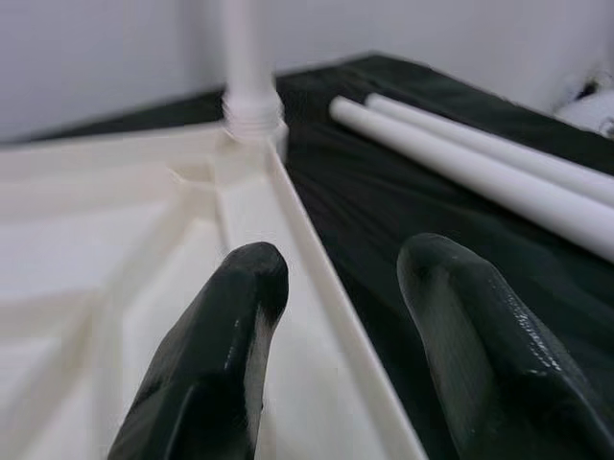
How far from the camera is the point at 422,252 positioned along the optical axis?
8.8 cm

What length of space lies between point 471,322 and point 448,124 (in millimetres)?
348

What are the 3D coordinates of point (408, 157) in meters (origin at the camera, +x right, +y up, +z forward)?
(0.092, 0.065, 0.368)

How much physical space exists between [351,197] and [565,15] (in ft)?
2.795

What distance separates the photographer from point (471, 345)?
63 millimetres

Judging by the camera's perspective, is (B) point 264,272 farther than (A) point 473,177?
No

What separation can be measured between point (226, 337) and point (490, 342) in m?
0.041

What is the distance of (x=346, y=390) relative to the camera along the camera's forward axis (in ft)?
0.486

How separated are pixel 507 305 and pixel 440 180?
30.1 cm

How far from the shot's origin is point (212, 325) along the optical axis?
6.4 cm

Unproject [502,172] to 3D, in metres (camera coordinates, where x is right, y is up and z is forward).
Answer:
(0.155, 0.044, 0.313)

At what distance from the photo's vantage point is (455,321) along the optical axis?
0.228 ft

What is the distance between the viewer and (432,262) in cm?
8.2

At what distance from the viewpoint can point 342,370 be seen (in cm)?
15.2

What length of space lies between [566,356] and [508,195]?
271 mm

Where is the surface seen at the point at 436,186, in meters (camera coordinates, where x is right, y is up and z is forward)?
(0.111, 0.035, 0.342)

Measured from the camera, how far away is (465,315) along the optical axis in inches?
2.57

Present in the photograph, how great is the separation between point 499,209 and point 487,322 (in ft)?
0.936

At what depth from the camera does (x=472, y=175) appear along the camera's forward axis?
0.320 metres
